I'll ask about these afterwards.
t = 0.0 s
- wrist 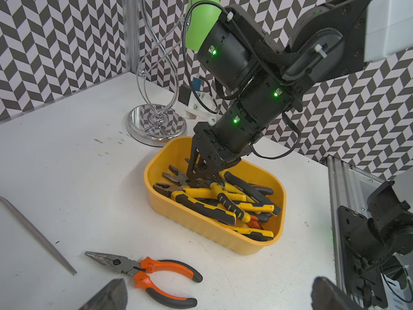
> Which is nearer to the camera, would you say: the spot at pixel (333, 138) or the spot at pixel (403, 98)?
The spot at pixel (403, 98) is nearer.
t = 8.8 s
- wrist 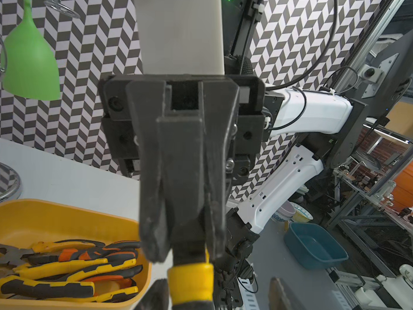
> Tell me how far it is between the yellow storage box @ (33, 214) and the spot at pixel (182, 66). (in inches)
Estimated: 15.8in.
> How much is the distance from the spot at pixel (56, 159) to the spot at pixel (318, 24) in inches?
Just about 31.7in.
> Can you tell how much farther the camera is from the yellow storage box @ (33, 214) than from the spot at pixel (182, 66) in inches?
Estimated 8.7in.
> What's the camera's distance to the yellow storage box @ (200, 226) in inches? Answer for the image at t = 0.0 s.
That's 11.9in.
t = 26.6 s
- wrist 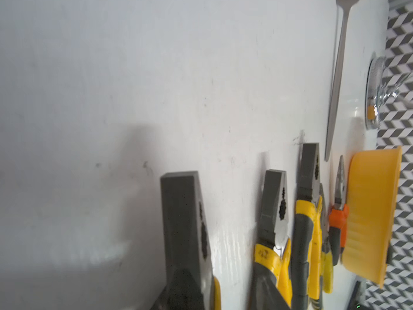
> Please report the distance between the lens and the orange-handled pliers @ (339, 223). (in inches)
It's roughly 10.8in from the lens.
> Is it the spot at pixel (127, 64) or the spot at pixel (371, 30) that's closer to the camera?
The spot at pixel (127, 64) sits closer.
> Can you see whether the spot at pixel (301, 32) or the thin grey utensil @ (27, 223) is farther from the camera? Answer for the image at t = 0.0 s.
the thin grey utensil @ (27, 223)
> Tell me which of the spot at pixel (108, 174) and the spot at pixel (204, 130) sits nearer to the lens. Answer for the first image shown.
Should be the spot at pixel (204, 130).
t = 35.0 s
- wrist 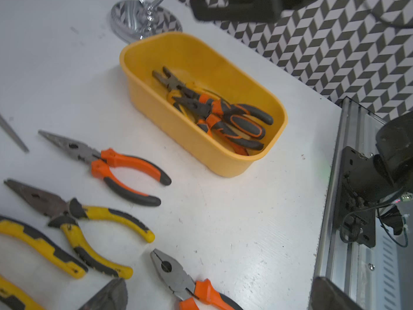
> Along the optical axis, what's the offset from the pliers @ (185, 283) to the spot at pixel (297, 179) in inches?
The gap is 5.7in.
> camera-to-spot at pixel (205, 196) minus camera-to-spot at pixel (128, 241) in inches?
Roughly 2.3in farther from the camera.
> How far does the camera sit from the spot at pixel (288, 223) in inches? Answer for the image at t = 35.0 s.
Roughly 11.2in from the viewpoint.
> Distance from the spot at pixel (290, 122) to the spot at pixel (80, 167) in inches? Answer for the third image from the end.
I get 21.5in.
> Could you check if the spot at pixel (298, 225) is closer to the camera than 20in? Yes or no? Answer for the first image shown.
Yes
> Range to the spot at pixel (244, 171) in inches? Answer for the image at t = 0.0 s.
16.3in or so.
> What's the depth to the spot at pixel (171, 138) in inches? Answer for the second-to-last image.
It's 3.6in away.
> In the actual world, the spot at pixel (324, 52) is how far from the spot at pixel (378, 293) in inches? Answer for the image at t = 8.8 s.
34.4in or so.
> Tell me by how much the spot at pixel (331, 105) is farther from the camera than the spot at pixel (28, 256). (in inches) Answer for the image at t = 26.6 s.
The spot at pixel (331, 105) is 7.9in farther back.
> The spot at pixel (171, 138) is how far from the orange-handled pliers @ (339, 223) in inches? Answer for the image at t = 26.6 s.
11.6in
